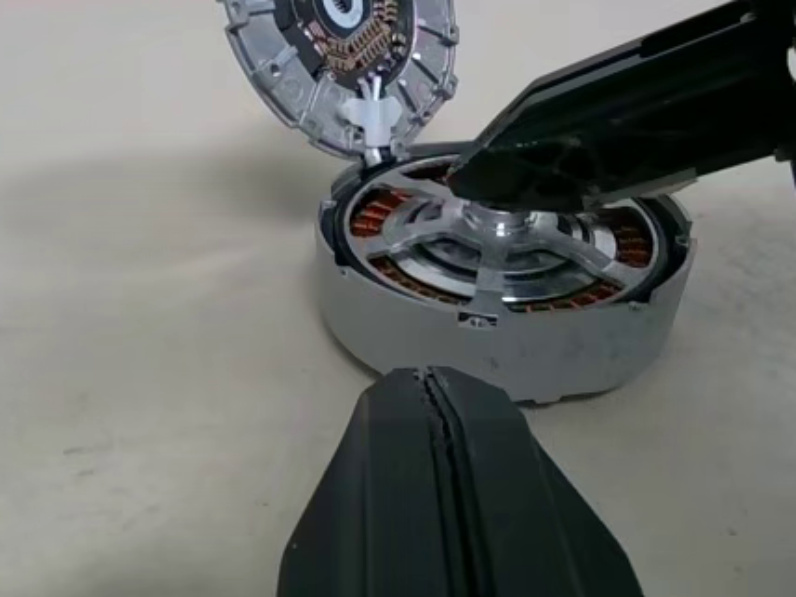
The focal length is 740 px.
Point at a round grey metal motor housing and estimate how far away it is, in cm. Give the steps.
Location: (581, 341)
Endpoints: (317, 238), (674, 319)
Apparent size = √((674 - 317)² + (319 - 238)²) = 366 px
Actual size ≈ 8.6 cm
Distance = focal length · actual size / apparent size = 740 · 8.6 / 366 = 17.4 cm
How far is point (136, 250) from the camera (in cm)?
22.6
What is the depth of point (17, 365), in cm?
18.3
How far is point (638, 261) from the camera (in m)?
0.17
